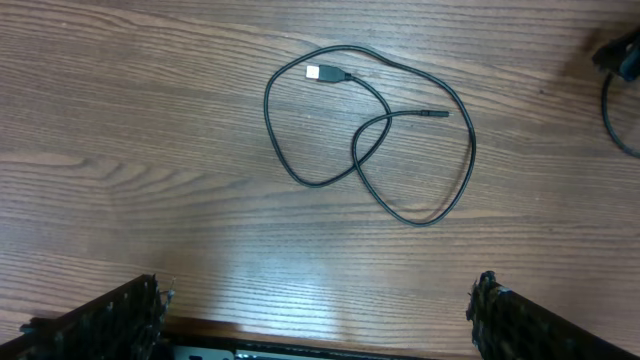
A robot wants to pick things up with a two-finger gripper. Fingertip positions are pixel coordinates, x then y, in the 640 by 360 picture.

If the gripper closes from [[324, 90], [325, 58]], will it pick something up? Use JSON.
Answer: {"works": true}

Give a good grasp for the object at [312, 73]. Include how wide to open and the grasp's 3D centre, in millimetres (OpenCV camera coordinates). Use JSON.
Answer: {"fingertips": [[329, 93], [331, 56]], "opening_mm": 38, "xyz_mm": [10, -114, 350]}

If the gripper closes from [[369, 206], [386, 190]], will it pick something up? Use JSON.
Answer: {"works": true}

